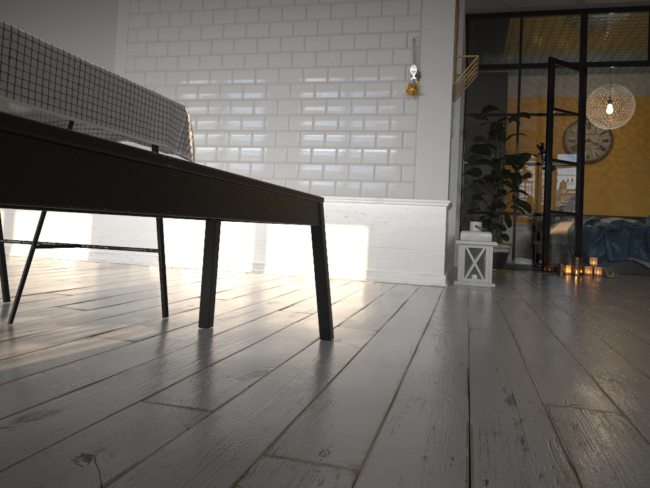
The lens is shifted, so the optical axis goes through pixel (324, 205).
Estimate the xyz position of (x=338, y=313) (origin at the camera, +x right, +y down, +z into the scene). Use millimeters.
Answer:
(55, 460, 2394)

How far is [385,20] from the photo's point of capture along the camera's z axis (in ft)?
13.4

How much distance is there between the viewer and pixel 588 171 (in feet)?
28.7

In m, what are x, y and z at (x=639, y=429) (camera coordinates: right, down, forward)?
(0.61, 0.43, 1.09)

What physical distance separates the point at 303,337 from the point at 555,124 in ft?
16.8

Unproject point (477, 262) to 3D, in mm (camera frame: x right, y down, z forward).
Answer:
(1103, 414, 4075)

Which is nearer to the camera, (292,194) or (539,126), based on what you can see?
(292,194)

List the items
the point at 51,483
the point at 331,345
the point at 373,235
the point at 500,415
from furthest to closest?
the point at 373,235 > the point at 331,345 > the point at 500,415 > the point at 51,483

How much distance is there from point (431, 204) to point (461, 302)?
3.54ft

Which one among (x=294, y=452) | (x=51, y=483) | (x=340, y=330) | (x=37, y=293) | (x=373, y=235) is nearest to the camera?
(x=51, y=483)

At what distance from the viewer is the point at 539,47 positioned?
21.3ft

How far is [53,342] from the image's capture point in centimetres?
159

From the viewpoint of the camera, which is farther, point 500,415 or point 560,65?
point 560,65

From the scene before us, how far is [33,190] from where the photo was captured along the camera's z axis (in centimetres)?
60

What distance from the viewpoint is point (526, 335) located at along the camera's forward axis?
2.09 metres

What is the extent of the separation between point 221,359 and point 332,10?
10.8 feet

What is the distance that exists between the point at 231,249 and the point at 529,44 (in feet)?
14.4

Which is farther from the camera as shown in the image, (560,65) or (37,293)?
(560,65)

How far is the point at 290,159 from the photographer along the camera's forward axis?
165 inches

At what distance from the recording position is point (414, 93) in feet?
13.1

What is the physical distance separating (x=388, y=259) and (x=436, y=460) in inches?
123

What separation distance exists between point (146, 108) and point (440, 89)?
102 inches

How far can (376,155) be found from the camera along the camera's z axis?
13.2 ft
